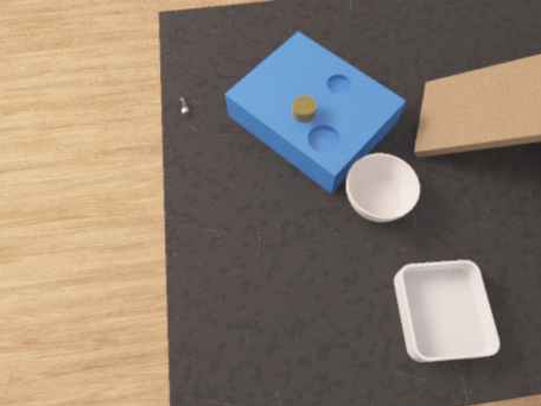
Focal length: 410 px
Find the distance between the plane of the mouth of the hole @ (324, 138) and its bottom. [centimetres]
0.7cm
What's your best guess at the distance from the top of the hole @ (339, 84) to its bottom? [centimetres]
0.7cm
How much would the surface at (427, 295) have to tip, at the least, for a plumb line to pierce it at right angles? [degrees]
0°
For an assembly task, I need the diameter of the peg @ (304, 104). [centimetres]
2.8cm
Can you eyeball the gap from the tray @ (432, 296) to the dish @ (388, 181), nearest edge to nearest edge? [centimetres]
5.1cm
